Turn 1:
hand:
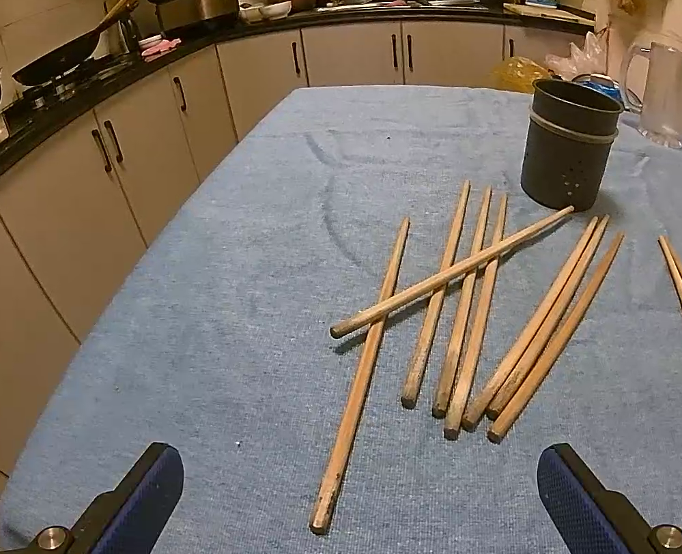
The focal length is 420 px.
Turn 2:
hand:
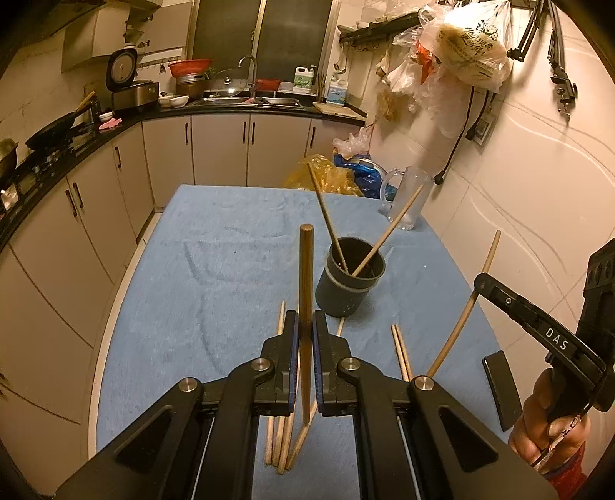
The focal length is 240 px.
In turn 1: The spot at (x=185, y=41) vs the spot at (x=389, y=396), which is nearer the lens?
The spot at (x=389, y=396).
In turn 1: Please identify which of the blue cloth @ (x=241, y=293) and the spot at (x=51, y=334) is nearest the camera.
The blue cloth @ (x=241, y=293).
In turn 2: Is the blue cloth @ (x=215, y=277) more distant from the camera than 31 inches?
No.
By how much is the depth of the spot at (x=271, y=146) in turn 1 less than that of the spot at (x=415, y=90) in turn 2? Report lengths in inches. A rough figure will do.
9 inches.
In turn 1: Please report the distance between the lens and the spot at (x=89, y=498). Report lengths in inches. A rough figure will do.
About 7 inches.
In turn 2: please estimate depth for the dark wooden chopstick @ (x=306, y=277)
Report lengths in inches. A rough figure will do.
About 4 inches.
